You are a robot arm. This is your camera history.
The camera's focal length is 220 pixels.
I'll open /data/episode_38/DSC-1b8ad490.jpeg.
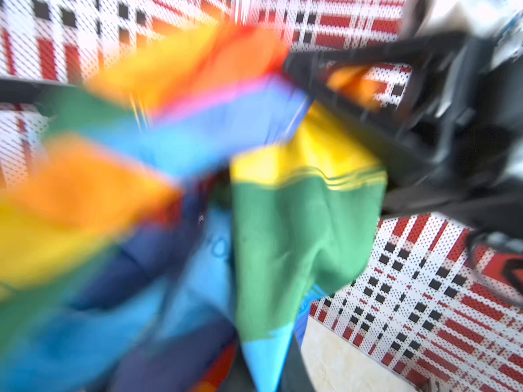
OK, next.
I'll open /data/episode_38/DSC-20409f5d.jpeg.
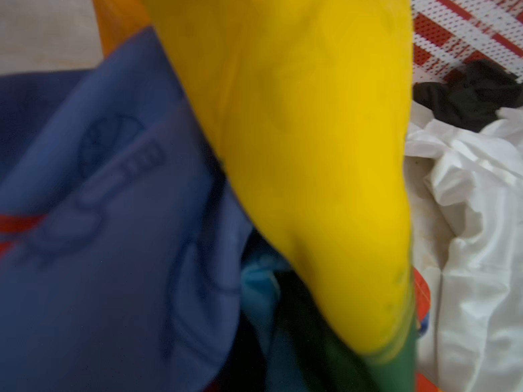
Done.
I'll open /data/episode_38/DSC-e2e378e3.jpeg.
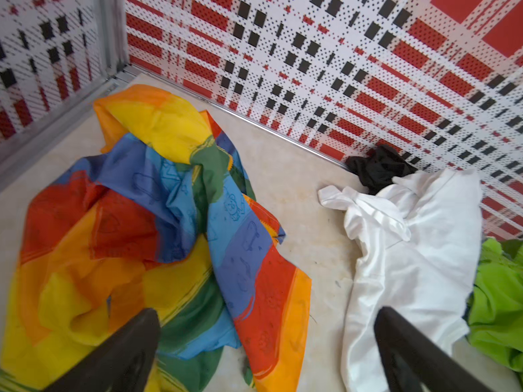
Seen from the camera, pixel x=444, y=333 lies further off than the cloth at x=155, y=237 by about 6.5 centimetres.
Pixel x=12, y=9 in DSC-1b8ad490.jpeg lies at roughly 29.6 centimetres from the camera.
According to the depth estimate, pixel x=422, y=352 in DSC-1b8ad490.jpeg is 55.4 centimetres from the camera.
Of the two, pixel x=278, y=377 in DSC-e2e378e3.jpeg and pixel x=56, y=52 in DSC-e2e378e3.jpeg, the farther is pixel x=56, y=52 in DSC-e2e378e3.jpeg.
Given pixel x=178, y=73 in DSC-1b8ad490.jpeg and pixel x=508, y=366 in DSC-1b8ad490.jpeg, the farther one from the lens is pixel x=508, y=366 in DSC-1b8ad490.jpeg.
